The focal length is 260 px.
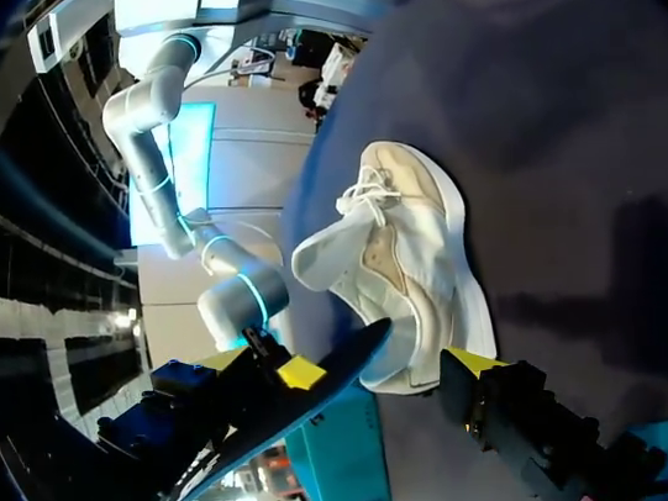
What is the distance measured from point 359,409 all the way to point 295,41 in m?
2.873

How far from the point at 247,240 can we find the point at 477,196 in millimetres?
2211

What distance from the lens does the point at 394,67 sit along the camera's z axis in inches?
12.86

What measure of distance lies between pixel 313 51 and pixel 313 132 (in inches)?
36.56

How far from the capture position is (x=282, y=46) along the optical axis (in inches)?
82.10

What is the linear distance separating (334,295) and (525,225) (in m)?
0.453

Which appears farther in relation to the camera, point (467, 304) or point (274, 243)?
point (274, 243)

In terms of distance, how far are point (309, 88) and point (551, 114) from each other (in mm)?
2868

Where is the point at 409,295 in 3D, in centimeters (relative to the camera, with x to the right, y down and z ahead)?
(5.7, 3.4, 19.1)

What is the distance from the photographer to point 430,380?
180 mm

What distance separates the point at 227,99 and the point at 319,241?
298.0cm

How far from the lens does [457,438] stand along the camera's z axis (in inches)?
8.92

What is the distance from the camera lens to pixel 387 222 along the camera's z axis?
21.7 centimetres

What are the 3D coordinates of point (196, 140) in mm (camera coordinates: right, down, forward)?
(-1002, -797, 1586)

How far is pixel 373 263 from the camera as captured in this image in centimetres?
20.2

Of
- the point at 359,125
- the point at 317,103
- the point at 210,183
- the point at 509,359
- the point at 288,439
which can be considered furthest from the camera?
the point at 317,103

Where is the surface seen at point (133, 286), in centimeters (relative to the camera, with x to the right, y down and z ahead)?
(-479.0, 84.4, 484.3)

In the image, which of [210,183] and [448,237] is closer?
[448,237]

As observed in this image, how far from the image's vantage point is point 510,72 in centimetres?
15.8

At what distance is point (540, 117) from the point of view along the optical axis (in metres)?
0.144

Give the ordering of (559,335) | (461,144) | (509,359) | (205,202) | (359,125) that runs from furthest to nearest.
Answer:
(205,202)
(359,125)
(461,144)
(509,359)
(559,335)

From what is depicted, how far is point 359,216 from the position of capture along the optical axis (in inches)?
8.91

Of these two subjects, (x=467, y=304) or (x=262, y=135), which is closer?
(x=467, y=304)
